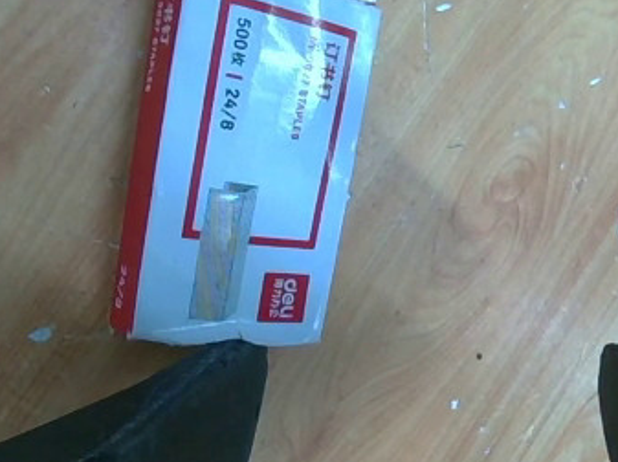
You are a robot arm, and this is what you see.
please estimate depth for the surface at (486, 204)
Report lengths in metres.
I'd say 0.179 metres.
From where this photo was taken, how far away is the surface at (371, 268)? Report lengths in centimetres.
I'd say 16.7 centimetres.
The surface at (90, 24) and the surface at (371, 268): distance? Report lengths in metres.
Looks like 0.076 metres.
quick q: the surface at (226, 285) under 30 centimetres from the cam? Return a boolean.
True
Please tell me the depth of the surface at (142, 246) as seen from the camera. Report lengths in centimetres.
Close to 13.0 centimetres.
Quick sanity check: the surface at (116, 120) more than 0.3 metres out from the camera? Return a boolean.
False
